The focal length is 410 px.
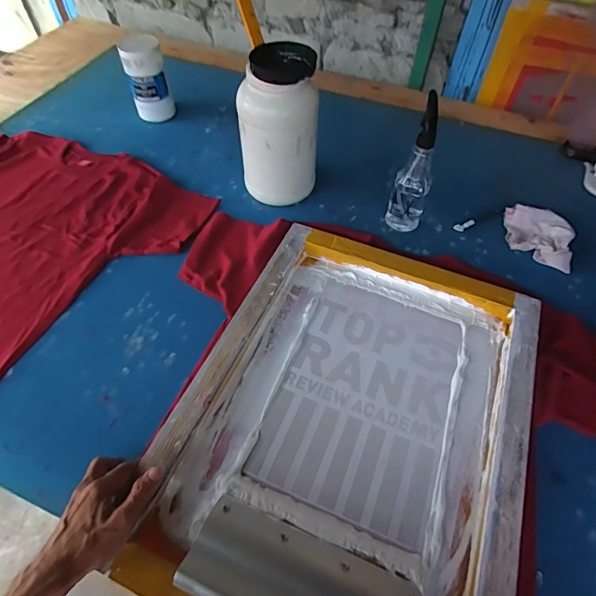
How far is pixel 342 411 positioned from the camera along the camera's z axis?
1.989 feet

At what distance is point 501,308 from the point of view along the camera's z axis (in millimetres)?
703

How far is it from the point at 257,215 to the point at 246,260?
0.416 ft

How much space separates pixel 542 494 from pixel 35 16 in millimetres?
2547

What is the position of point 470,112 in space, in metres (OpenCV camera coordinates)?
(0.473, -0.509, 1.126)

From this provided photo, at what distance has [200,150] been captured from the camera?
3.257 feet

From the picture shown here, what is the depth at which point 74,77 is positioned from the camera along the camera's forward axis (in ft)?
4.05

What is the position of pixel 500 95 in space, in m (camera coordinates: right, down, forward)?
(0.579, -0.579, 1.171)

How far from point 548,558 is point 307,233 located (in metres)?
0.60

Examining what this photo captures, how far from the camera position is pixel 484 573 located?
1.521 feet

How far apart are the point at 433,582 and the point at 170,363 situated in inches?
18.25

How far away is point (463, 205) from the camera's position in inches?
34.57

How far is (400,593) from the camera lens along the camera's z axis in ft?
1.48

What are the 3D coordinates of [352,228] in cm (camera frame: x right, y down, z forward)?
(11.1, -14.4, 84.6)

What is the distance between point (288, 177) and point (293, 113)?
124mm

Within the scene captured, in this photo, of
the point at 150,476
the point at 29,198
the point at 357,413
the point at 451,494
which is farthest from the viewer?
the point at 29,198

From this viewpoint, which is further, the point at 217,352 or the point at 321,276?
the point at 321,276

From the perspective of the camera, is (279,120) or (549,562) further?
(279,120)

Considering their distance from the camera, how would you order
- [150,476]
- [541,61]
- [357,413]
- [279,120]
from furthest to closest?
[541,61] > [279,120] > [357,413] > [150,476]

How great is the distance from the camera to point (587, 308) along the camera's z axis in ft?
2.37

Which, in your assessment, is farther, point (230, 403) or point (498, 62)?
point (498, 62)

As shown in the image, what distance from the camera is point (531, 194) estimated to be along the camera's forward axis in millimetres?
902

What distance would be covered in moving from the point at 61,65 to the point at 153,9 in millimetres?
424
